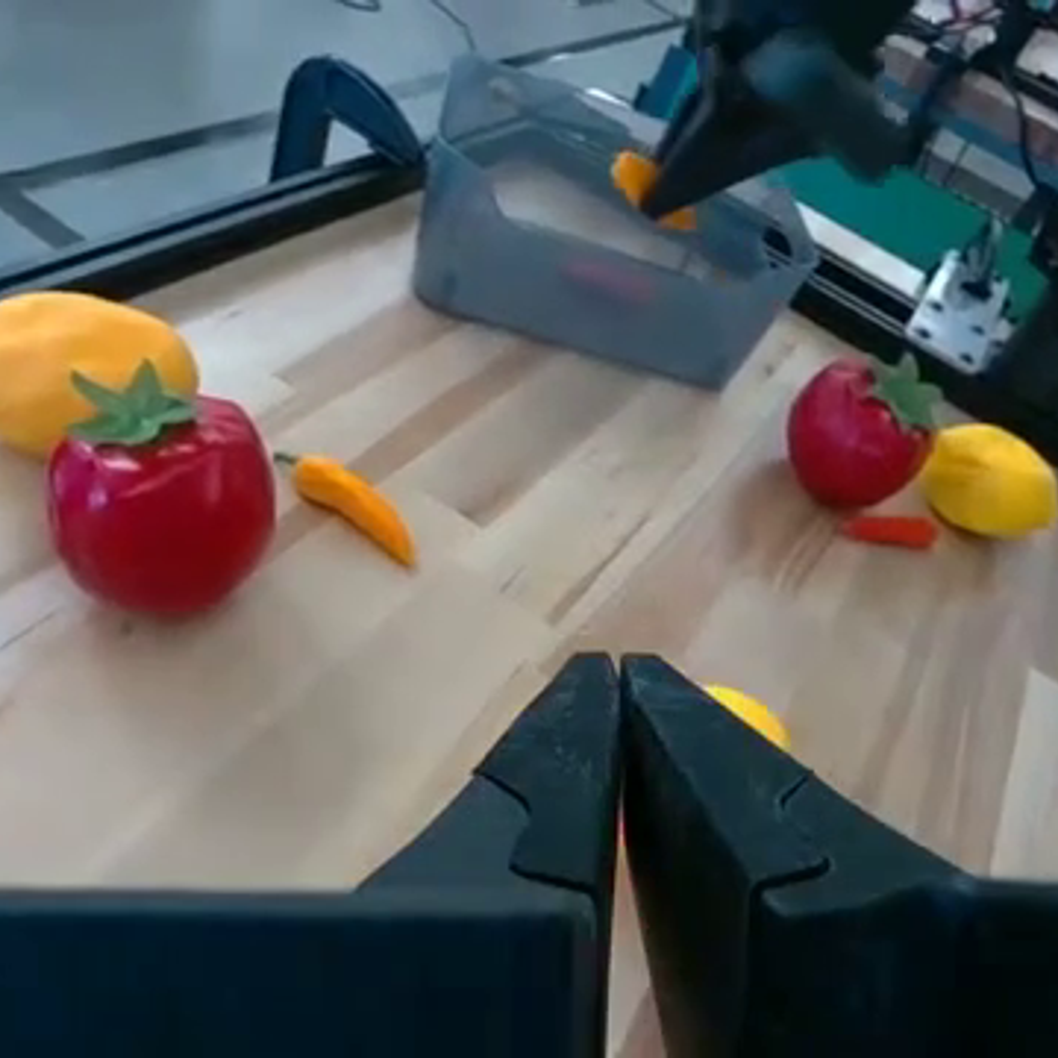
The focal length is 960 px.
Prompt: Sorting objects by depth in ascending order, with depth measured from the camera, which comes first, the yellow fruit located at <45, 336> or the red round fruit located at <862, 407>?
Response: The yellow fruit

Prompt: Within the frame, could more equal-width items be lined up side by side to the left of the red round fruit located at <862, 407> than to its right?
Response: Yes

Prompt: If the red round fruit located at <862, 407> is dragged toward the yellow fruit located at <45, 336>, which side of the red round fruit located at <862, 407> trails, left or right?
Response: Right

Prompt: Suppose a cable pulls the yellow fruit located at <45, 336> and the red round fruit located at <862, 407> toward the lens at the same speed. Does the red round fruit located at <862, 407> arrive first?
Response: No

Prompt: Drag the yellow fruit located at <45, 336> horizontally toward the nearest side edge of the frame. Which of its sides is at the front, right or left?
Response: Left

